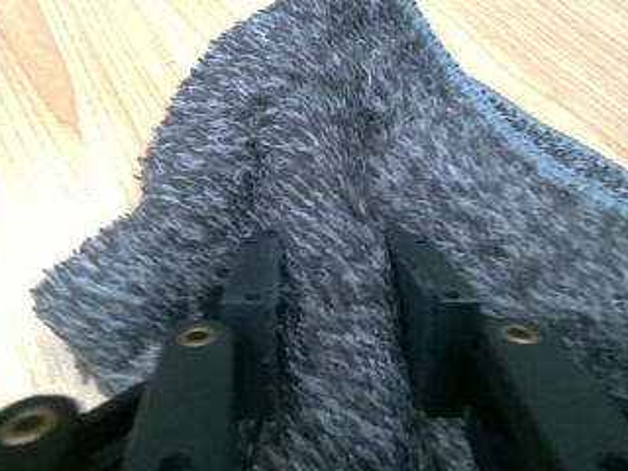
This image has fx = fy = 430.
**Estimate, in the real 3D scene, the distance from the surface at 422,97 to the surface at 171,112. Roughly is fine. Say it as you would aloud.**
Seven centimetres.

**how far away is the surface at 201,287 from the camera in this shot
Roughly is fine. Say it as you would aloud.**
Nine centimetres.

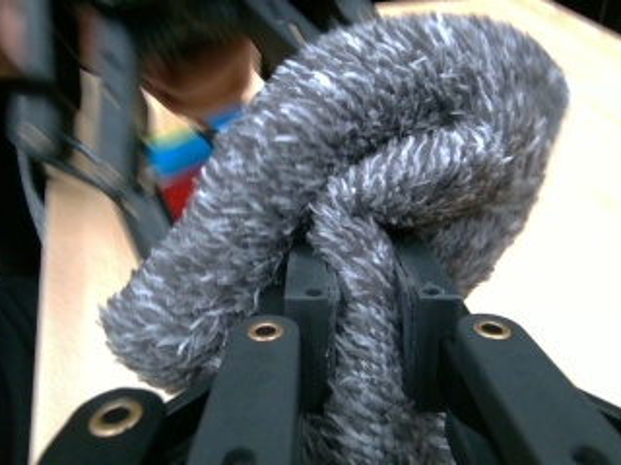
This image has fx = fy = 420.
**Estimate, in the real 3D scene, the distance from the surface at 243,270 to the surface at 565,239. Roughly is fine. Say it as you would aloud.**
Twenty-five centimetres.

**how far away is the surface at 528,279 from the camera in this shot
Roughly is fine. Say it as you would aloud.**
Twenty-four centimetres.

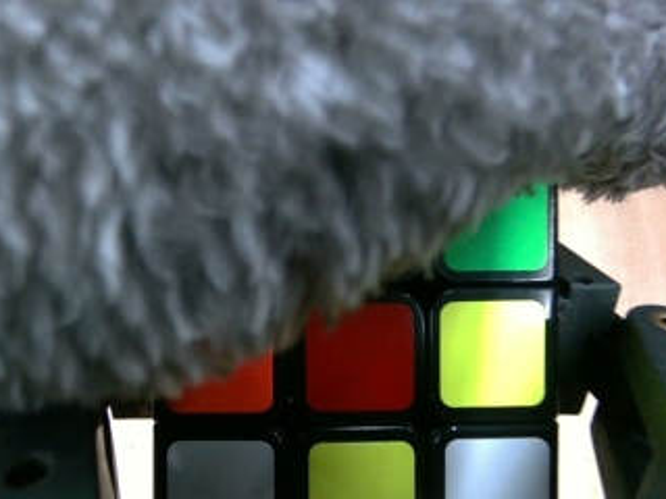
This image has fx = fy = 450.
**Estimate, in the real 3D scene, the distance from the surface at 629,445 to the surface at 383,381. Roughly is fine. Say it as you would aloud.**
Four centimetres.

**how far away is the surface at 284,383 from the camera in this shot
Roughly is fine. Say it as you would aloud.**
Seven centimetres.

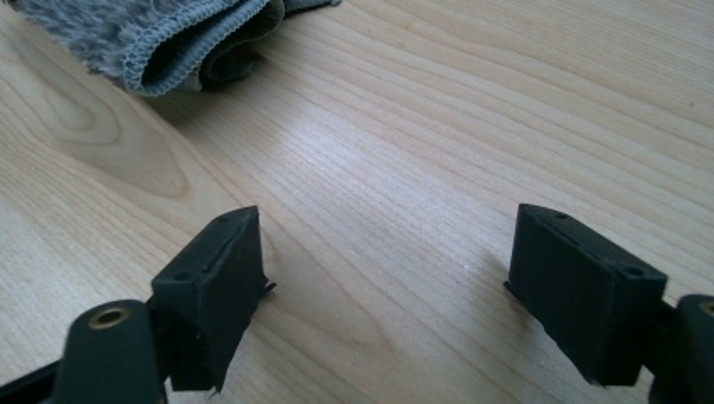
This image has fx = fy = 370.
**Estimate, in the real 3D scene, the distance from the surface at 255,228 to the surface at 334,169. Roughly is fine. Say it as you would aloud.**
Five centimetres.

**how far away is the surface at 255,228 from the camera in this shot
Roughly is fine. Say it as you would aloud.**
Nine centimetres.

